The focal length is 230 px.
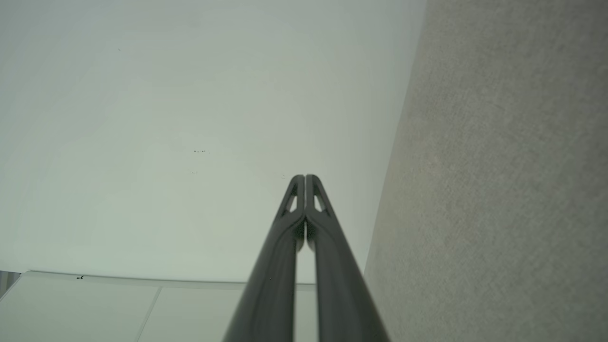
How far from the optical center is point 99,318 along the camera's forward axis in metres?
0.807

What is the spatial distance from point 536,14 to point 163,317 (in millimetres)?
1154

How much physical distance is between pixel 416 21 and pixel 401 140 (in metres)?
0.322

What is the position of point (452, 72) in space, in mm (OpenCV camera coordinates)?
(150, -95, 225)

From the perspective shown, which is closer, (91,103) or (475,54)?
(475,54)

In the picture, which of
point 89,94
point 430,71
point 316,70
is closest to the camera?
point 430,71

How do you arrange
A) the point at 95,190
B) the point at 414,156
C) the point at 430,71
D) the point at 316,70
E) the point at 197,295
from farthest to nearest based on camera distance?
1. the point at 197,295
2. the point at 95,190
3. the point at 316,70
4. the point at 414,156
5. the point at 430,71

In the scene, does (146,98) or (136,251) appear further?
(136,251)

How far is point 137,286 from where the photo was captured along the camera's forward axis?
37.27 inches

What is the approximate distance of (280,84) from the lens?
57.9cm

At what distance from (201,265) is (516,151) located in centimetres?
112.5

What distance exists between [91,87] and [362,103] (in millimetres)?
726

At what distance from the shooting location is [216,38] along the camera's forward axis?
529mm

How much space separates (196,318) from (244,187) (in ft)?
1.744

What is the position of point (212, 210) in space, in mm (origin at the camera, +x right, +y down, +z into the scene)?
(-327, 153, 834)

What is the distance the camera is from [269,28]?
513 millimetres

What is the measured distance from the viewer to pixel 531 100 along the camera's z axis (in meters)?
0.143

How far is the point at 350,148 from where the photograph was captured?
0.672 meters

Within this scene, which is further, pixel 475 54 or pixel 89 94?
pixel 89 94

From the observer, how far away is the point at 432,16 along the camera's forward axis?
0.267m

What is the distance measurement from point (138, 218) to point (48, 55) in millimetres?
580

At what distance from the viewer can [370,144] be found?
66.0 centimetres

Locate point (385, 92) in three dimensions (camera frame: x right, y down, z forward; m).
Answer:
(0.209, -0.189, 0.579)
